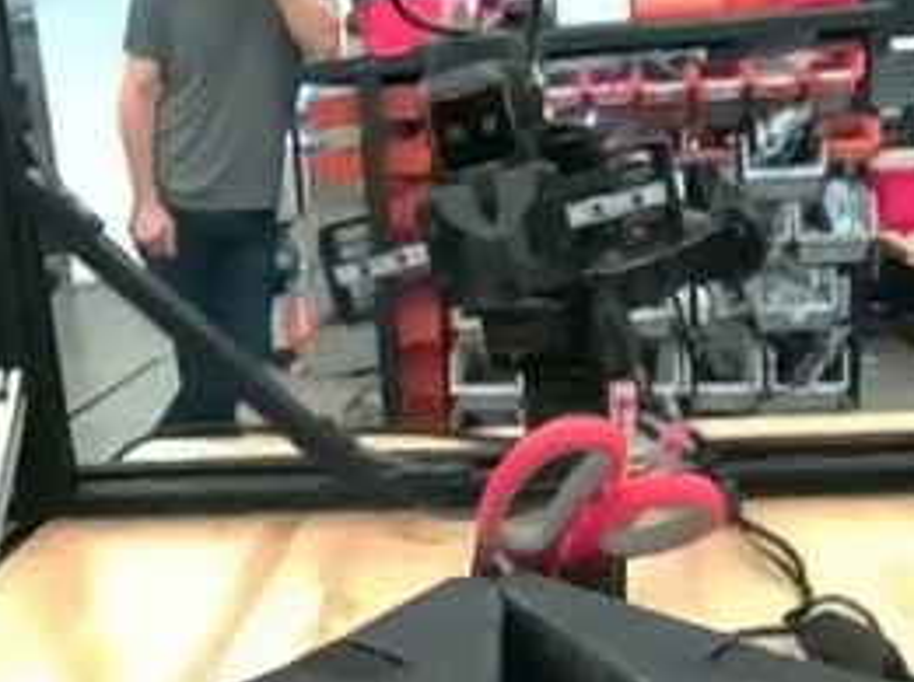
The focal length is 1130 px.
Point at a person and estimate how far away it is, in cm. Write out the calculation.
Pixel: (215, 78)
Endpoints: (129, 69), (293, 103)
Size in the image = √((293 - 129)² + (103 - 69)²) = 167 px
True size ≈ 35.9 cm
Distance = focal length · true size / size in the image = 1130 · 35.9 / 167 = 242.9 cm
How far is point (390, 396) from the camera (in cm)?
278.0
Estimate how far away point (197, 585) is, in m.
0.653
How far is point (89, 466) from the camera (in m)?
0.821
